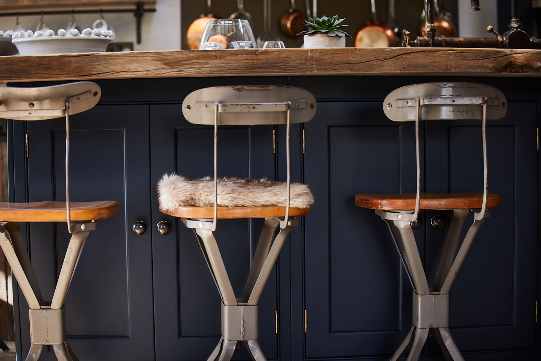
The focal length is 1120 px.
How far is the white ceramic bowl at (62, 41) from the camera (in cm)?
306.8
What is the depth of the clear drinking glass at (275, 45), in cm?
315.1
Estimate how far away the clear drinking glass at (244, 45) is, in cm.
317.7
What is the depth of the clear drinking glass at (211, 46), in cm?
316.7
